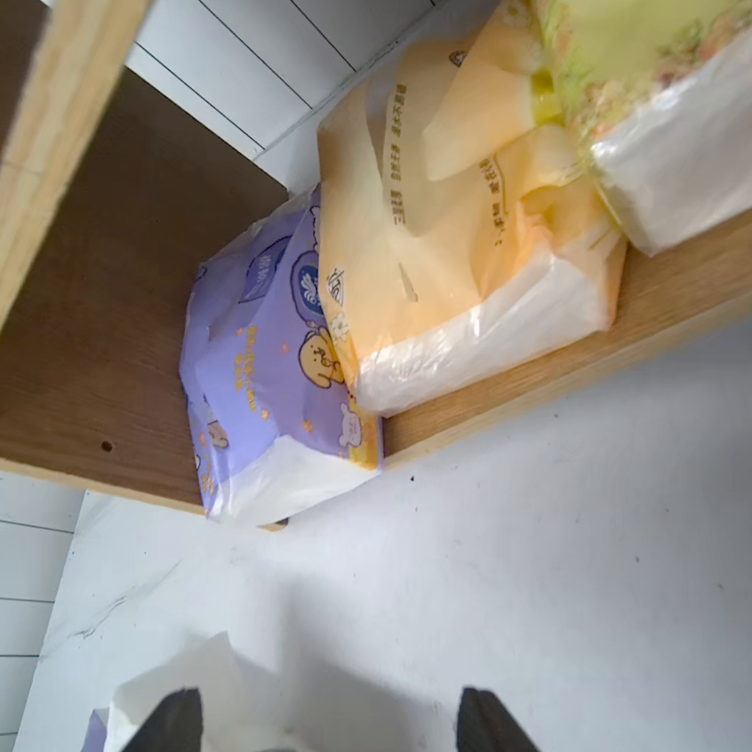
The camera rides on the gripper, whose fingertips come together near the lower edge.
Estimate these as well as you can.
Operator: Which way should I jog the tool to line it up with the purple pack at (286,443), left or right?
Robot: left
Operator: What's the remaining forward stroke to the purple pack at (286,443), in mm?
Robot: 101
